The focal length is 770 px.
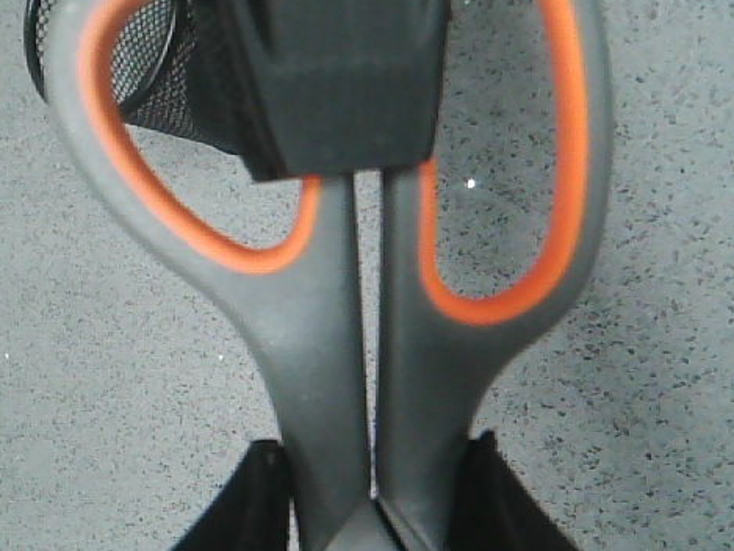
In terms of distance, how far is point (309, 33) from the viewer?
0.268 ft

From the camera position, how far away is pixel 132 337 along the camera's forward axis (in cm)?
42.7

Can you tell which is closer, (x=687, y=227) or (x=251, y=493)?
(x=251, y=493)

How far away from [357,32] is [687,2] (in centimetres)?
25.1

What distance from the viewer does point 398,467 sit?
11.0 cm

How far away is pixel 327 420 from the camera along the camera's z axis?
0.108 metres

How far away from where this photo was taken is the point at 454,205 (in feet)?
1.093

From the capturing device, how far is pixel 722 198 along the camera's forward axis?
0.280 metres

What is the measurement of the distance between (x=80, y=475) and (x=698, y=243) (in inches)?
13.74

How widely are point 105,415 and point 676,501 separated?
0.301 m

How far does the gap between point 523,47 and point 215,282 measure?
0.830ft

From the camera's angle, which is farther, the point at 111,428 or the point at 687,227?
the point at 111,428

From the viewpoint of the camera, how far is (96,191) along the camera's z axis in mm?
98

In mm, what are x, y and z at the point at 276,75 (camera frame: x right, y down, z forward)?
(-10, -21, 83)

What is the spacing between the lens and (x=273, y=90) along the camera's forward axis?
0.273ft

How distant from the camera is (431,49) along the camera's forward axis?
0.282 ft

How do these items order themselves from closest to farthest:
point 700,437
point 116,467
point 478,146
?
point 700,437
point 478,146
point 116,467

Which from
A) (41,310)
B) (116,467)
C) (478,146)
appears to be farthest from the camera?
(41,310)

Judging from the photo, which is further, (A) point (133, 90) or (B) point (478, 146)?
(B) point (478, 146)

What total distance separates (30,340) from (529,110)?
32.7cm

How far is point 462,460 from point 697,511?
0.211 meters

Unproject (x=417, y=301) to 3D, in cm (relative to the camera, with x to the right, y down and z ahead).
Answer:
(0.7, 0.4, 10.6)

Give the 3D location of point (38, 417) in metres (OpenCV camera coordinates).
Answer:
(-0.195, 0.084, 0.462)
